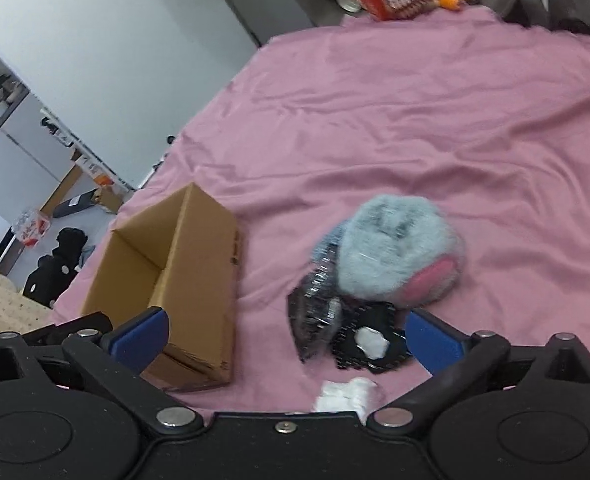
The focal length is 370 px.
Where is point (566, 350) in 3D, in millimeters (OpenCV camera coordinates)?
(68, 29, 72)

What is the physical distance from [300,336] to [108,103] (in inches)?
56.63

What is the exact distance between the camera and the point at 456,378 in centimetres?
7.0

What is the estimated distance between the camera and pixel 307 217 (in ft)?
1.253

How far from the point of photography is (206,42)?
4.838 feet

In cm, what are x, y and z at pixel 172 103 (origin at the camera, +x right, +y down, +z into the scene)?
(-53.9, -59.6, 149.3)

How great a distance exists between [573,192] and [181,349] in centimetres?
34.0

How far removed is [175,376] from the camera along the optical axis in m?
0.294

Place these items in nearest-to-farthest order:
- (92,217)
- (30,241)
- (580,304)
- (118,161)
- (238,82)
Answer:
(580,304), (238,82), (118,161), (92,217), (30,241)

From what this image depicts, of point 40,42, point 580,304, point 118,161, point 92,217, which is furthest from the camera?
point 92,217

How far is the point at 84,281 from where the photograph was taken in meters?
0.582

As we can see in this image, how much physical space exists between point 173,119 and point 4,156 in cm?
143.2

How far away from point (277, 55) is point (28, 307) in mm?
865

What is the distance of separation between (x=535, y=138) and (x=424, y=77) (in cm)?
17.9

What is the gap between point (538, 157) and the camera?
0.881 feet

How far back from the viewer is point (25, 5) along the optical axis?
2.952 feet

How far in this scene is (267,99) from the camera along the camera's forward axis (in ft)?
1.862

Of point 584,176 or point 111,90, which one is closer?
point 584,176

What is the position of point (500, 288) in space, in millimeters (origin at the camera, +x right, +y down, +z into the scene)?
(151, 37, 242)

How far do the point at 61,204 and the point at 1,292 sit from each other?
1.581 m

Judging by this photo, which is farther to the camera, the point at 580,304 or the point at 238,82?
the point at 238,82

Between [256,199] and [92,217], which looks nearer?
[256,199]

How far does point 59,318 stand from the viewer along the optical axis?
1.838 feet
